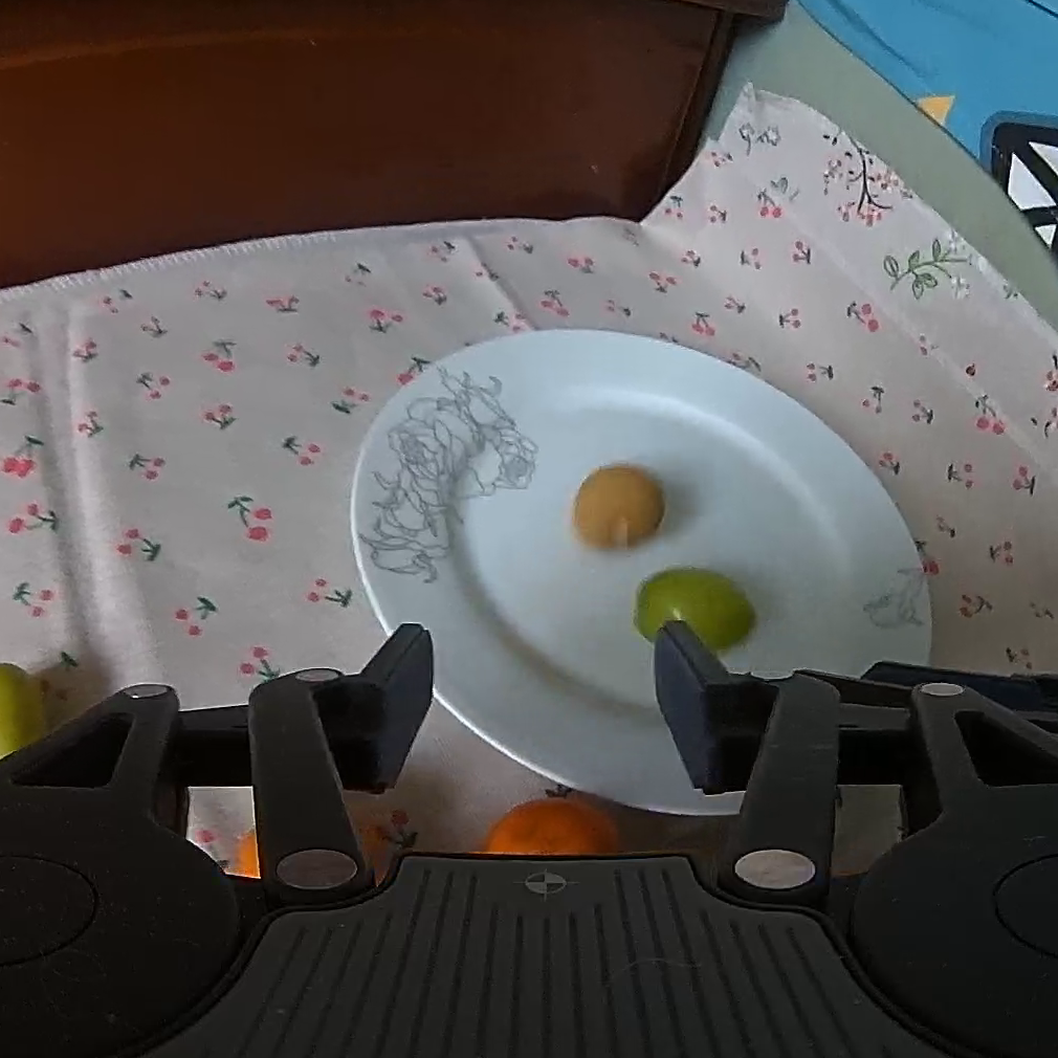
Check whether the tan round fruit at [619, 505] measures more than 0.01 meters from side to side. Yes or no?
Yes.
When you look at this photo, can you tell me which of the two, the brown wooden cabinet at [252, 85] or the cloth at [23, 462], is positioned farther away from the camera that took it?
brown wooden cabinet
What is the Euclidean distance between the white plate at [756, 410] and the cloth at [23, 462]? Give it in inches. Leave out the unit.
11.4
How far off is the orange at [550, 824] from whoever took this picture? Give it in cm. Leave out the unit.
16.9
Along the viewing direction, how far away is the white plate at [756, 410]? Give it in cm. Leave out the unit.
32.4
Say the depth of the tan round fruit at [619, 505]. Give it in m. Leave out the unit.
0.258
